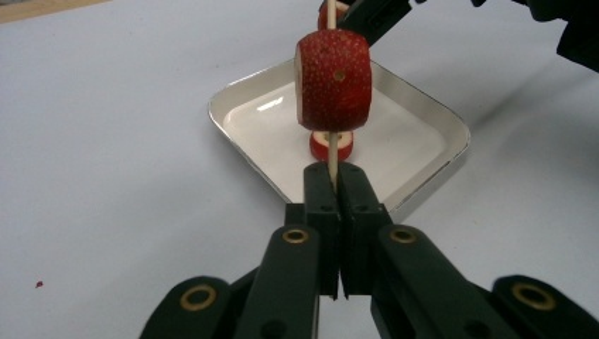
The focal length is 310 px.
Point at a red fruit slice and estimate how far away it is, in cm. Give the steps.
Location: (334, 74)
Edges: (333, 30), (333, 130)
Size in the image = 130 - 30 = 100 px
Actual size ≈ 2.8 cm
Depth = focal length * actual size / size in the image = 310 * 2.8 / 100 = 8.7 cm
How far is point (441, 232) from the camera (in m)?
0.19
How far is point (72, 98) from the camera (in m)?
0.24
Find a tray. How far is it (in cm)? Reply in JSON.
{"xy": [413, 139], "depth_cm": 23.4}
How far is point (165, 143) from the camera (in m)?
0.22
